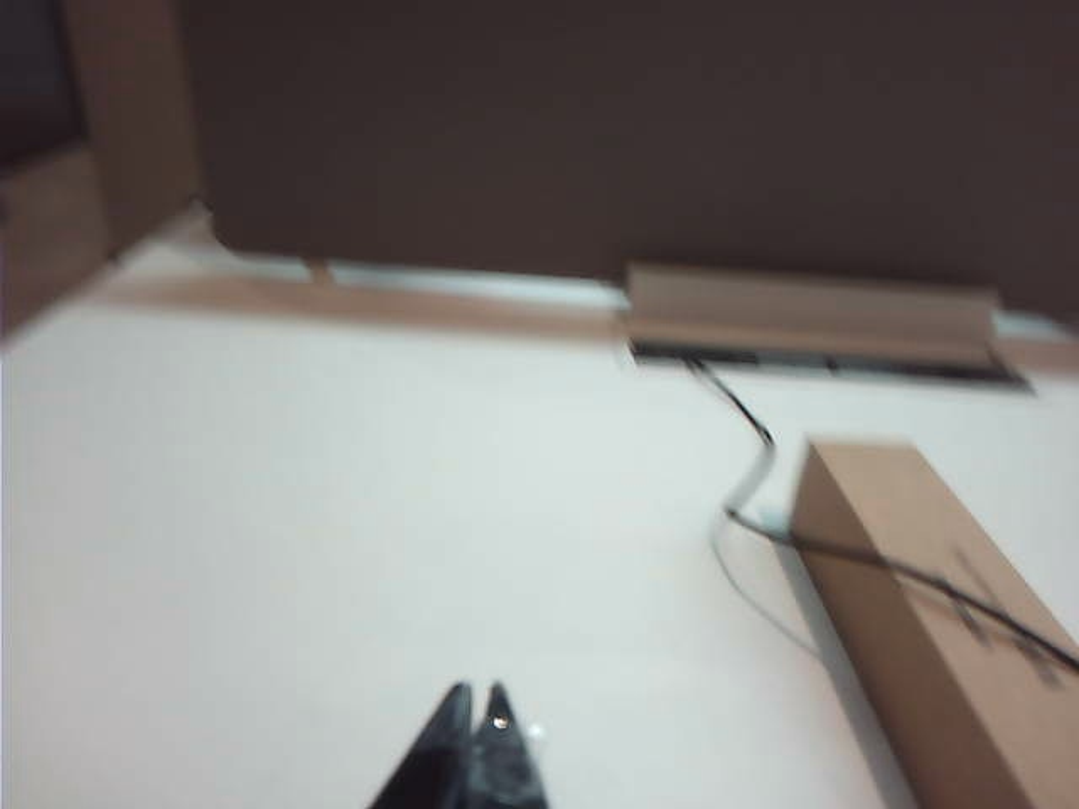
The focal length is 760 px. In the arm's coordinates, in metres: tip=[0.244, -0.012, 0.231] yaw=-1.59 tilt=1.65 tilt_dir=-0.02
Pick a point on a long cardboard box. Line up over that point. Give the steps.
Long cardboard box: pixel (944, 626)
Spot straight below the gripper: below the image
Error right in the image ~ 0.186 m
Error up in the image ~ 0.195 m
Image right, in the arm's axes = (cos(yaw), sin(yaw)) = (cos(-1.59), sin(-1.59)) = (-0.019, -1.000)
Image up, in the arm's axes = (-sin(yaw), cos(yaw)) = (1.000, -0.019)
Move = error right * image right + error up * image up = 0.186 * (-0.019, -1.000) + 0.195 * (1.000, -0.019) = (0.191, -0.190) m
Goal = tip + move = (0.244, -0.012) + (0.191, -0.190) = (0.435, -0.202) m
Length of the move = sqrt(0.191**2 + (-0.190)**2) = 0.269 m
Lined up to begin with (within 0.02 m)? 0.269 >= 0.02, so no
